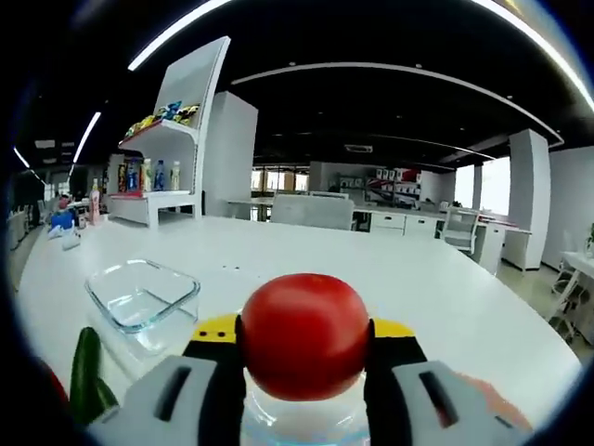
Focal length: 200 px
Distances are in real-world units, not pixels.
What's the as-the-crow-flies distance from the spot at pixel (x=333, y=172) to the spot at pixel (x=269, y=337)?
roughly 595.6 cm
Which is closest to the camera between the spot at pixel (x=467, y=232) and the spot at pixel (x=209, y=69)?
the spot at pixel (x=209, y=69)
What depth does the camera see the spot at pixel (x=282, y=260) at?
roughly 49.6 cm
